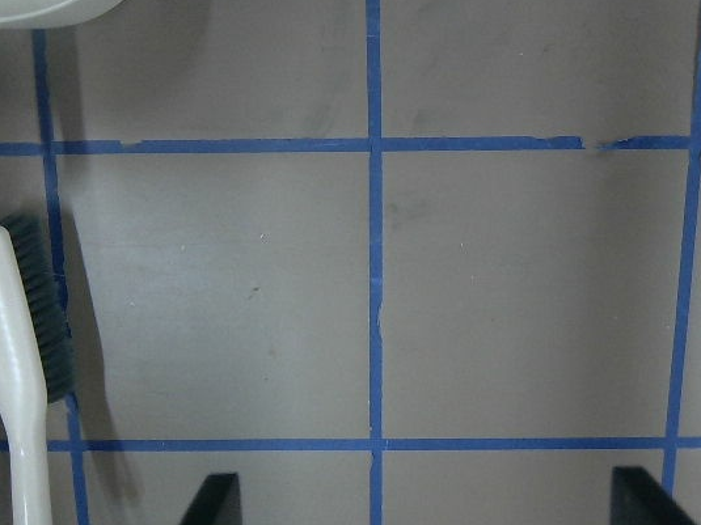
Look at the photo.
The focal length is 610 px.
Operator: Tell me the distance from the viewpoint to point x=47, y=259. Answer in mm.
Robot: That's 476mm.
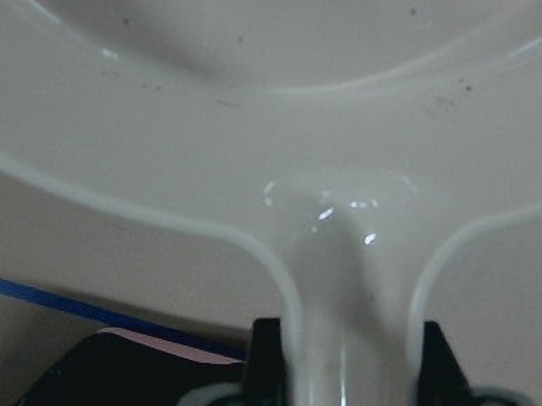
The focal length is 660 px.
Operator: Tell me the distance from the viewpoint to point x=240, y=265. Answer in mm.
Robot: That's 377mm.
